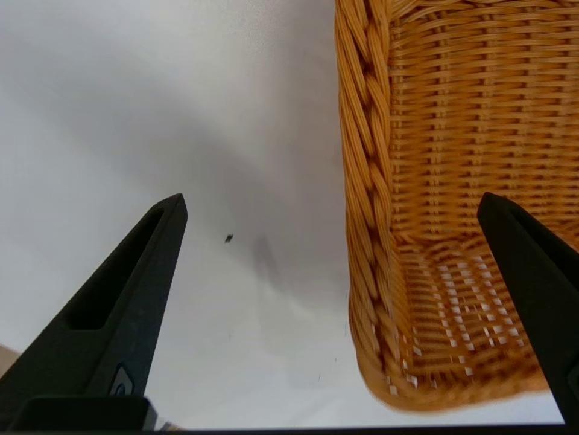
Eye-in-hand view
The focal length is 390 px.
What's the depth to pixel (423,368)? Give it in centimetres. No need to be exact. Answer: 16
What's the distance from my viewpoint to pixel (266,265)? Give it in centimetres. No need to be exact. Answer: 22
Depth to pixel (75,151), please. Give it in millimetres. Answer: 192
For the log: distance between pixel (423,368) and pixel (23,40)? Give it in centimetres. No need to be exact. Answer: 22
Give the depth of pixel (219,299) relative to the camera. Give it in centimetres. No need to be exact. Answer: 23
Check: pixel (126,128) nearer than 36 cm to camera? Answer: yes
